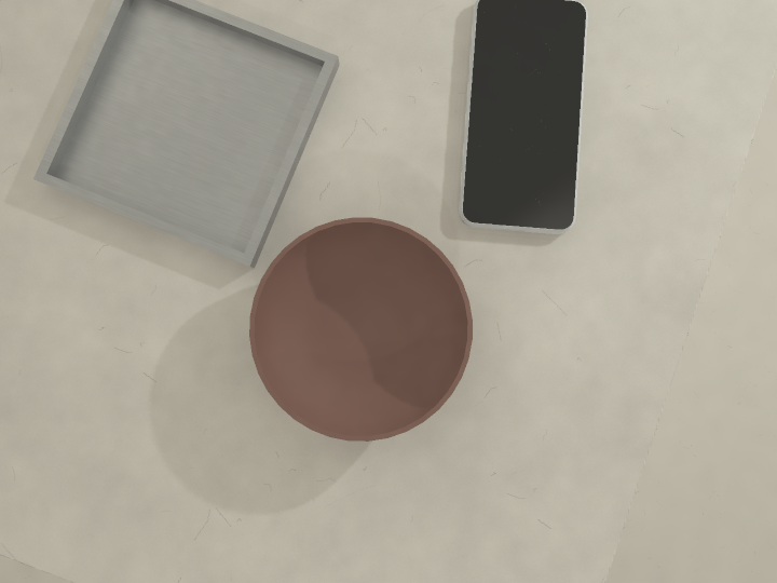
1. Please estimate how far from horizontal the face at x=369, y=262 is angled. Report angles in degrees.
28
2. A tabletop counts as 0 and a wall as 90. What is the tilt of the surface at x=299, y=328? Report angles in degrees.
28
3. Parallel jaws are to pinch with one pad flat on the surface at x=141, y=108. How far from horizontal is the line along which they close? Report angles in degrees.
90
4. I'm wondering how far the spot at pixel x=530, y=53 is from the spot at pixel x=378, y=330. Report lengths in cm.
21.2
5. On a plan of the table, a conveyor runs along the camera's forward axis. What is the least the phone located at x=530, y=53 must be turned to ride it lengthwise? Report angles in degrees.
5
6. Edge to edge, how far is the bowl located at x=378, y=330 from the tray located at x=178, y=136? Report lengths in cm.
2.4
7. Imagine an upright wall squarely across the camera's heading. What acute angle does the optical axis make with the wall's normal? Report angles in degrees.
87
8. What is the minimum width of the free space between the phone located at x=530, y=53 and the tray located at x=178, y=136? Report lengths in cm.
8.9
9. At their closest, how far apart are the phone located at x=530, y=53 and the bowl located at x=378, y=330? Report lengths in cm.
3.8
